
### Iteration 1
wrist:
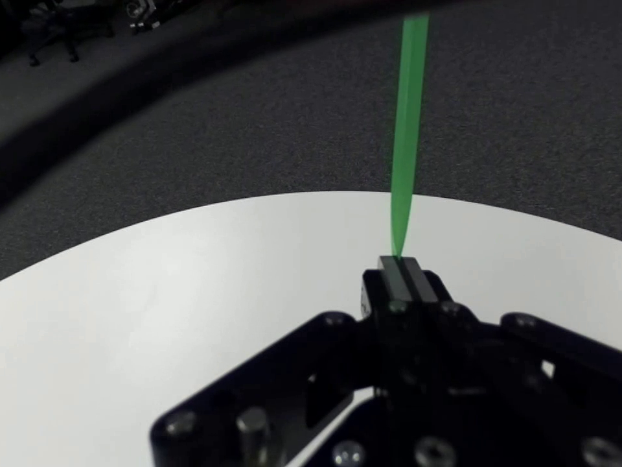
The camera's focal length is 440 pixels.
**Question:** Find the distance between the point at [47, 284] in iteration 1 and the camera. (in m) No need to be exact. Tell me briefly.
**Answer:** Depth: 0.53 m.


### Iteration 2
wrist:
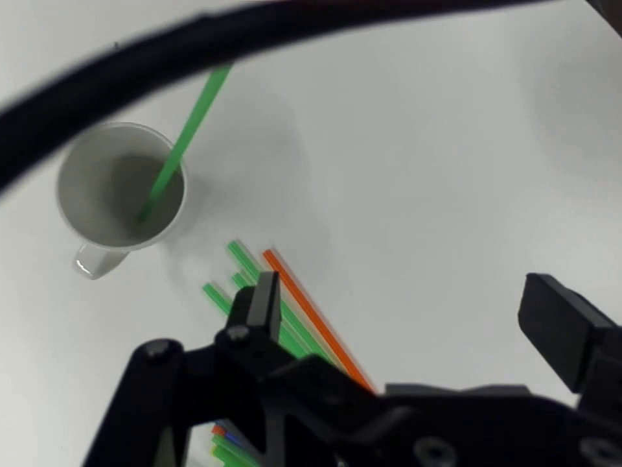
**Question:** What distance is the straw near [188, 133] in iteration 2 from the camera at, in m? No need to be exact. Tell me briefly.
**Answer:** Estimated at 0.30 m.

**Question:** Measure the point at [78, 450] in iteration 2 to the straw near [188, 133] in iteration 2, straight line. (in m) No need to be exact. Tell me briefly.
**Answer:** About 0.30 m.

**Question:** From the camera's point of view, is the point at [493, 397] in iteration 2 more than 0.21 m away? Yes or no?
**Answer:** No.

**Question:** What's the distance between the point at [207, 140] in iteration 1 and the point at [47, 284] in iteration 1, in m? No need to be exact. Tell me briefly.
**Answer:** 1.59 m or so.

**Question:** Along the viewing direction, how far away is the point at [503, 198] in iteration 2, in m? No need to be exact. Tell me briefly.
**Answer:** It's about 0.42 m away.

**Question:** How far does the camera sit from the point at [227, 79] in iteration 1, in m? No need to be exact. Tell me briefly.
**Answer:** The depth is 2.40 m.

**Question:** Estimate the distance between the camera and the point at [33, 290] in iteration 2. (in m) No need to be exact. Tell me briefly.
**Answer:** It's roughly 0.40 m from the lens.

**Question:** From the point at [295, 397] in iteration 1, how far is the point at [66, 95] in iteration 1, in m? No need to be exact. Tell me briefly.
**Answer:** Just about 3.13 m.

